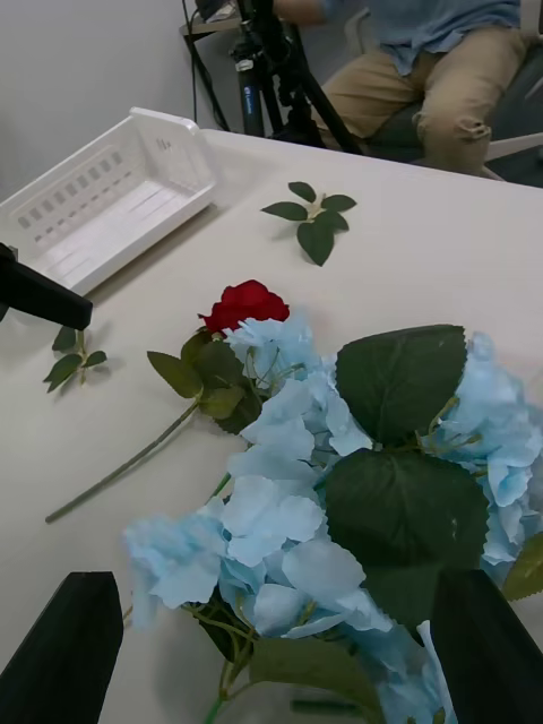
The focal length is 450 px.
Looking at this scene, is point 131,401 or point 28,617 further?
point 131,401

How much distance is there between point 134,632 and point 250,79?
1.143m

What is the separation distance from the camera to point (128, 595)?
344mm

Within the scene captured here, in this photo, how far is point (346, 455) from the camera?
0.281 metres

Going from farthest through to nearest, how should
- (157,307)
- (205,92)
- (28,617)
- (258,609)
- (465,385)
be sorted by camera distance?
(205,92) > (157,307) > (28,617) > (465,385) > (258,609)

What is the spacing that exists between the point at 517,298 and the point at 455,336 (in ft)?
0.470

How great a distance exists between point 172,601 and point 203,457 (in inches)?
6.84

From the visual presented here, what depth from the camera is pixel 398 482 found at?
253 millimetres

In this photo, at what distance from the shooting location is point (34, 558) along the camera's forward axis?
40.3 centimetres

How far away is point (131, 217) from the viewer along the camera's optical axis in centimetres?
77.6

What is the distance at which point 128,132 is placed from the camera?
0.800 metres

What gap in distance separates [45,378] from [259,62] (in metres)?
0.898

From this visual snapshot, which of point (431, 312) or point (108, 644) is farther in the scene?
point (431, 312)

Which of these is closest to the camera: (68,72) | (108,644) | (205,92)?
(108,644)

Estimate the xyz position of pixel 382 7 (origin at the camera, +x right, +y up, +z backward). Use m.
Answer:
(0.317, 0.964, -1.189)

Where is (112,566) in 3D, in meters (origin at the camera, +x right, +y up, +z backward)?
(-0.127, -0.168, -0.367)

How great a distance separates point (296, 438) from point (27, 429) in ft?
1.292

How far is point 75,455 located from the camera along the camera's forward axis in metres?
0.467

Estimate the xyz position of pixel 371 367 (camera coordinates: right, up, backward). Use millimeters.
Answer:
(73, -2, -309)

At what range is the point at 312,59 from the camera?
1.617 meters

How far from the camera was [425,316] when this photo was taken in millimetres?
410

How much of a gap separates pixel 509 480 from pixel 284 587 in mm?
134

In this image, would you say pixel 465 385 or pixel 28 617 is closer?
pixel 465 385
